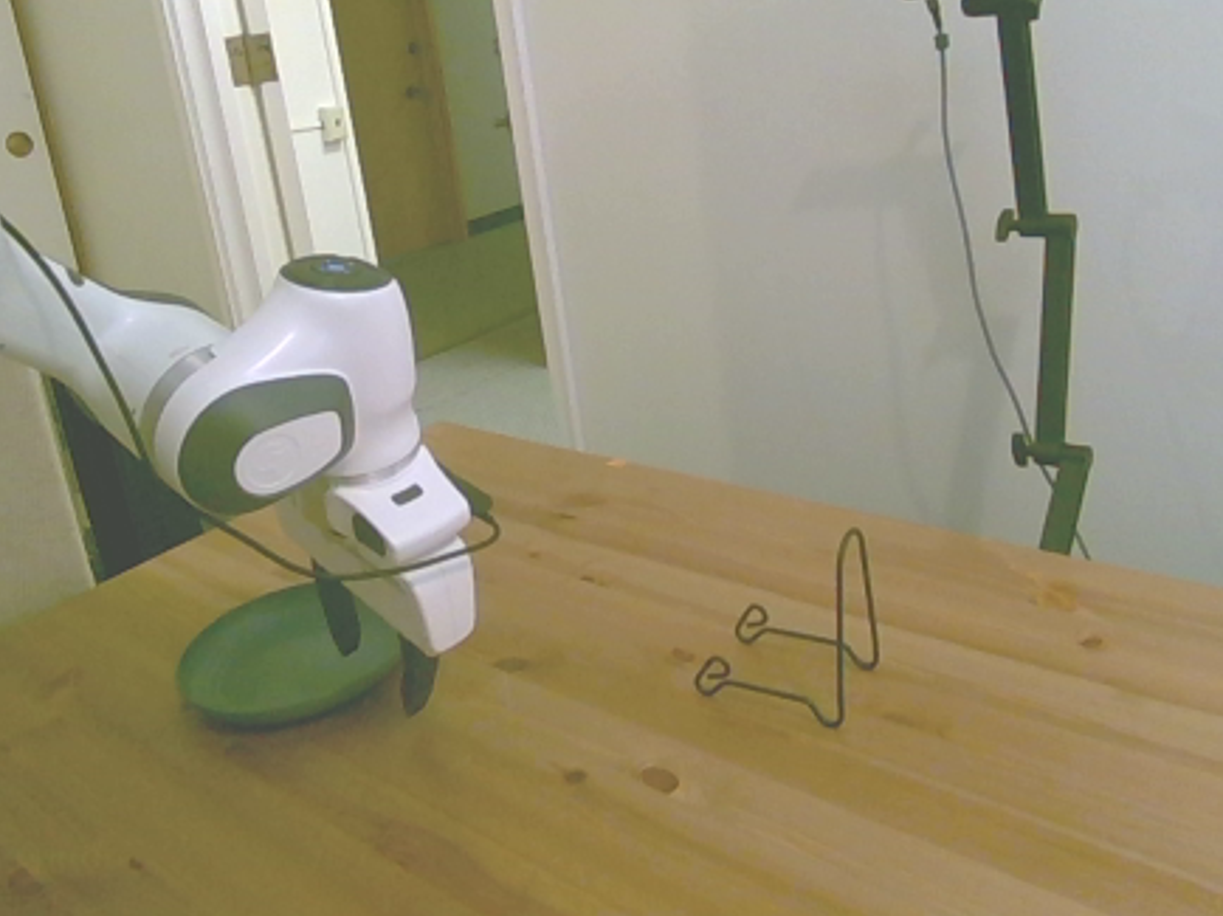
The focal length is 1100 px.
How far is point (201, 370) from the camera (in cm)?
64.2
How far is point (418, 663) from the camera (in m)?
0.786
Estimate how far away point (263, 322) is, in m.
0.660
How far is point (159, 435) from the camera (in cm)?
63.3
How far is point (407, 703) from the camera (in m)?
0.808
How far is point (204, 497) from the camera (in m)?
0.629
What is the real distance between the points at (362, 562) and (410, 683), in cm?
10.1
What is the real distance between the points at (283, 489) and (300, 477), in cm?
1.2
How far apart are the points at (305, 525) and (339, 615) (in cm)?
8.5
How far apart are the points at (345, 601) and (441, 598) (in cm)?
16.6
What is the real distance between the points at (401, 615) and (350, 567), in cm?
6.0
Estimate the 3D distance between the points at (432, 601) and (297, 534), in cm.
17.1
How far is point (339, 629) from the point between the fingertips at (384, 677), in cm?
5.1
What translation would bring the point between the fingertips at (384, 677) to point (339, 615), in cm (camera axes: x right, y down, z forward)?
-3.5, -4.8, 0.1
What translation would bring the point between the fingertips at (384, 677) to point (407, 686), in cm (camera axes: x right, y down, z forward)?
2.7, -1.2, -5.2
